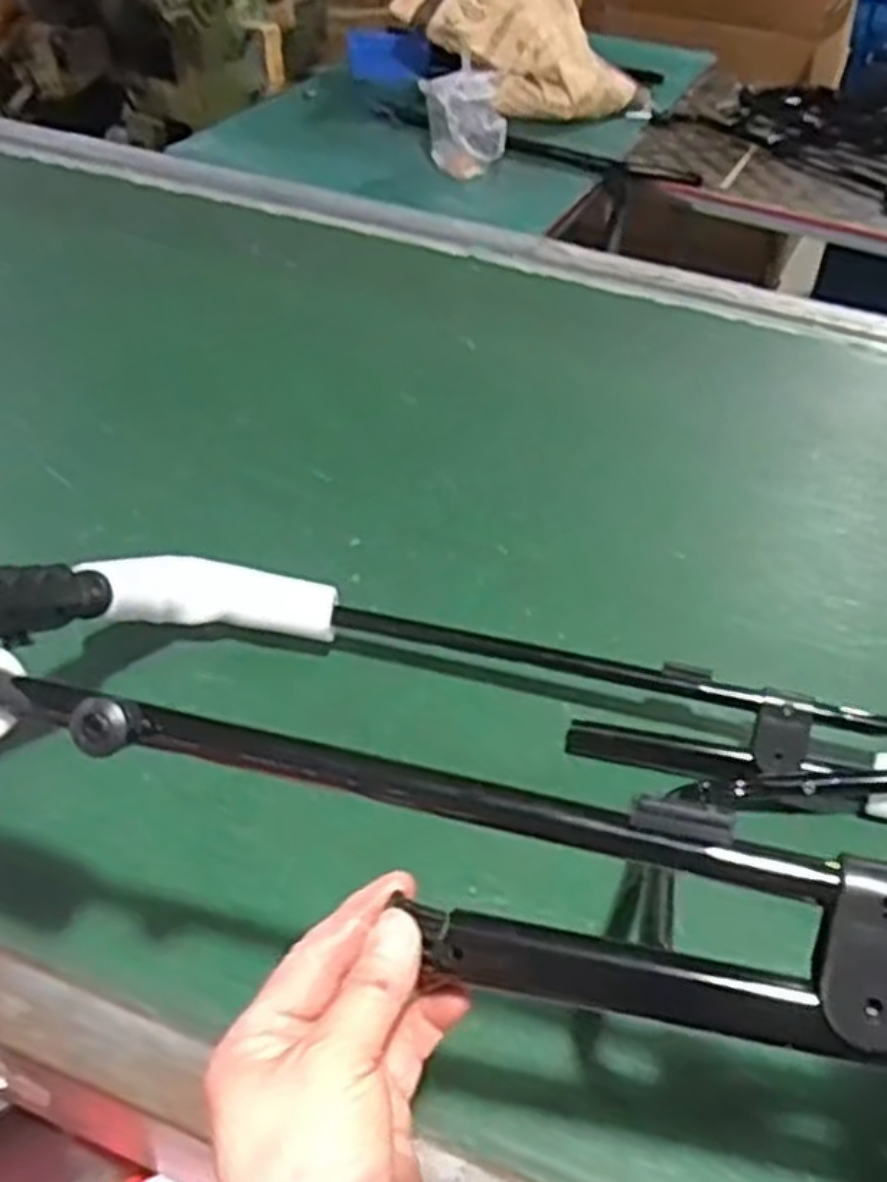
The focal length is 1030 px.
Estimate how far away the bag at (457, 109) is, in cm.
137.3
